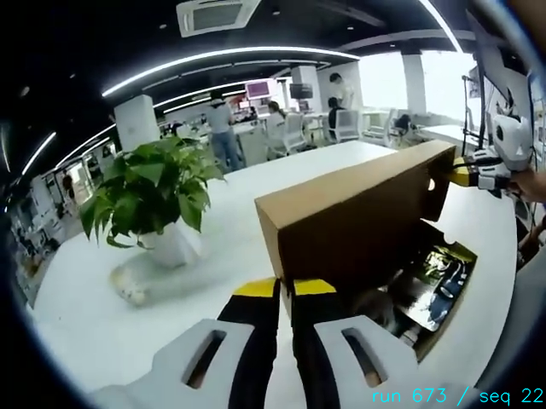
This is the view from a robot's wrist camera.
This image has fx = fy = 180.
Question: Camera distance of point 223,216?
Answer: 0.565 m

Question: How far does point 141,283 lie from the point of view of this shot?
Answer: 0.325 m

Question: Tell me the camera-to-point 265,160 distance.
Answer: 3.315 m

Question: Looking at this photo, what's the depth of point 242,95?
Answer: 5.551 m

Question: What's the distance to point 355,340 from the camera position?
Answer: 0.047 m

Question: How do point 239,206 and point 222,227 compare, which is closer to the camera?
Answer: Point 222,227

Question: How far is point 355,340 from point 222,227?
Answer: 0.505 m

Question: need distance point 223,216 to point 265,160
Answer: 2.853 m

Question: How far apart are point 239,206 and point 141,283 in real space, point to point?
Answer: 0.405 m

